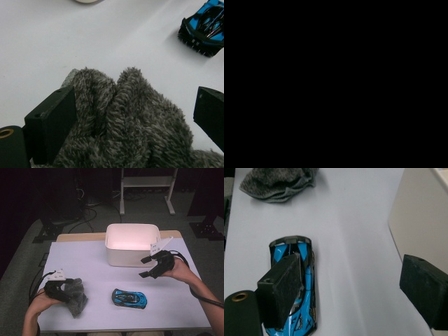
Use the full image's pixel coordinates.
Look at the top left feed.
Prompt: How far off is the cloth located at x=131, y=133 from whoever took this picture?
[1] 10.4 cm
[2] 5.5 cm
[3] 19.6 cm
Response: 1

Prompt: distance camera the spot at x=152, y=142
[1] 6.4 cm
[2] 34.1 cm
[3] 11.2 cm
[4] 19.5 cm
Response: 3

Prompt: Which is at a greater distance from the camera, the spot at x=173, y=120 or the spot at x=63, y=90?
[1] the spot at x=173, y=120
[2] the spot at x=63, y=90
Response: 1

Prompt: What is the true 3D distance from the spot at x=63, y=90 to the spot at x=176, y=115?
[1] 6.2 cm
[2] 9.0 cm
[3] 13.1 cm
[4] 19.1 cm
Response: 2

Prompt: is the spot at x=199, y=77 more distant from the lens than the spot at x=176, y=115
[1] No
[2] Yes
Response: 2

Prompt: How far do you reckon the cloth located at x=131, y=133 is from the spot at x=137, y=133? I need it in cm.
Response: 1.1 cm

Prompt: Ranking the spot at x=147, y=9 and the spot at x=137, y=133 by distance from the camera, which comes out farther?
[1] the spot at x=137, y=133
[2] the spot at x=147, y=9
Response: 2

